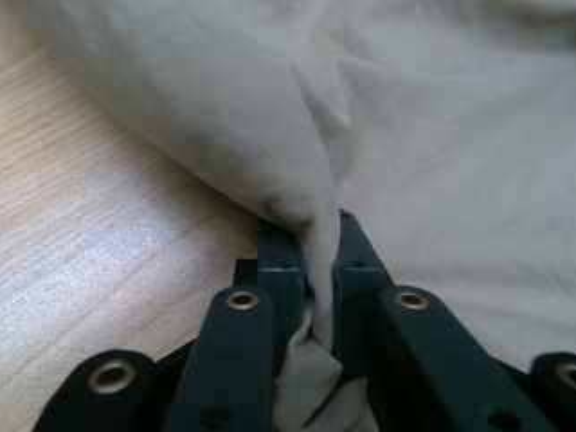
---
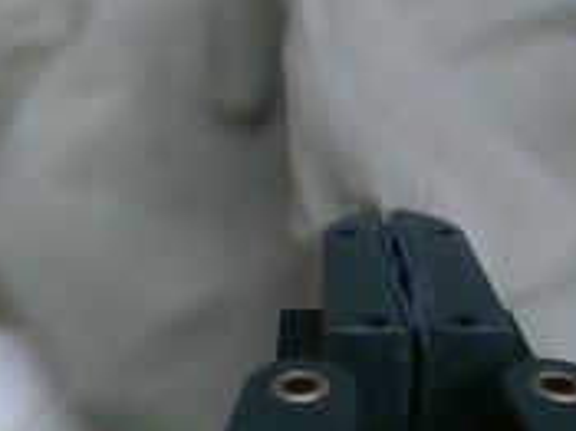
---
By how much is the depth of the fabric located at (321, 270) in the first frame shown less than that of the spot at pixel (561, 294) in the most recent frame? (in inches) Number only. 4.0
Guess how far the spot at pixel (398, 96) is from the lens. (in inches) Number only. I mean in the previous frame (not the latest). 4.8
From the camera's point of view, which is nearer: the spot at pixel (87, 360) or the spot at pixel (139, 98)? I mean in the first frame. spot at pixel (87, 360)
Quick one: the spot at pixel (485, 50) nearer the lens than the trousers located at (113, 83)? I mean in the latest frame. No
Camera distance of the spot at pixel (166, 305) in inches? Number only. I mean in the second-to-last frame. 4.1
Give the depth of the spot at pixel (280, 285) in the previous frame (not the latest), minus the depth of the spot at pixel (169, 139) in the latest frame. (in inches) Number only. -4.5
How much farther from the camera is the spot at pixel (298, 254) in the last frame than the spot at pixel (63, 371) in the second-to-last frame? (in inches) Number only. 3.3
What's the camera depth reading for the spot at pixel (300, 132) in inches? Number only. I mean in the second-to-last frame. 3.6
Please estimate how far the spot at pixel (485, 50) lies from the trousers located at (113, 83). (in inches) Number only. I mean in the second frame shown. 4.6
